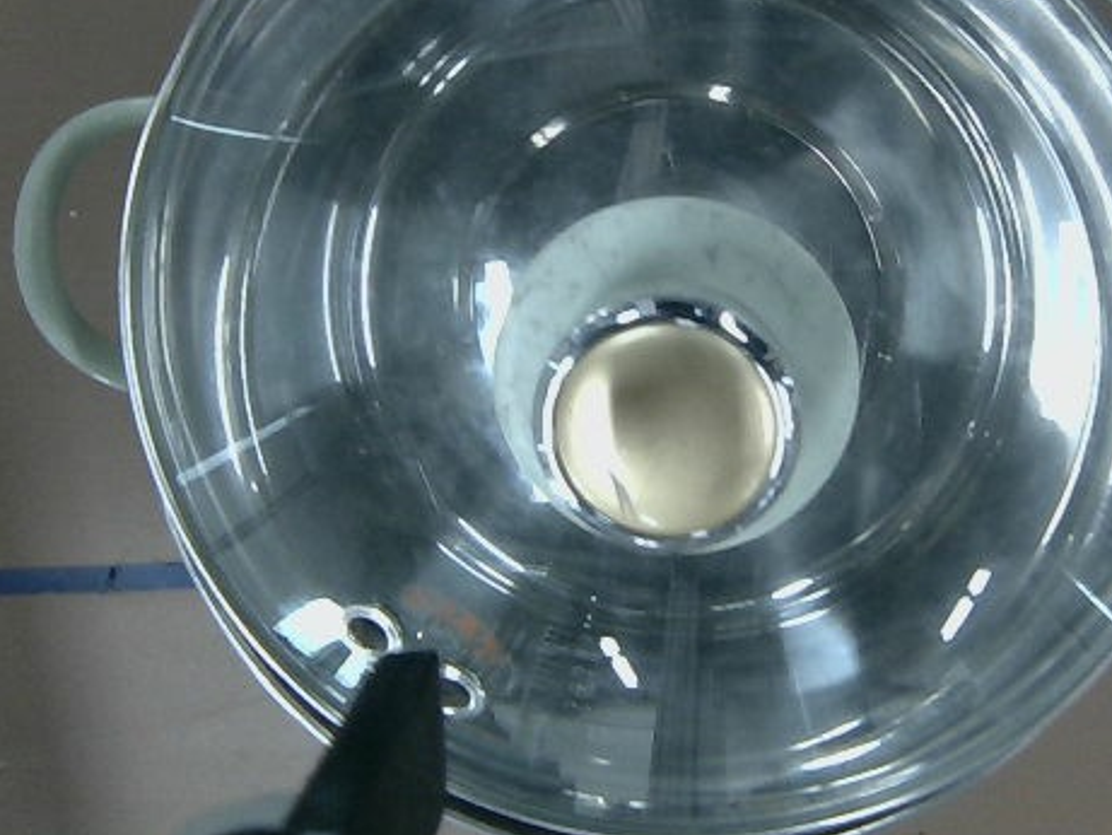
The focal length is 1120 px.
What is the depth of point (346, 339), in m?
0.302
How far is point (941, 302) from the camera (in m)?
0.324
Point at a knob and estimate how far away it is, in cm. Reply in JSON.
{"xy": [666, 435], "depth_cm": 18.3}
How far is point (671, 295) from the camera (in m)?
0.186
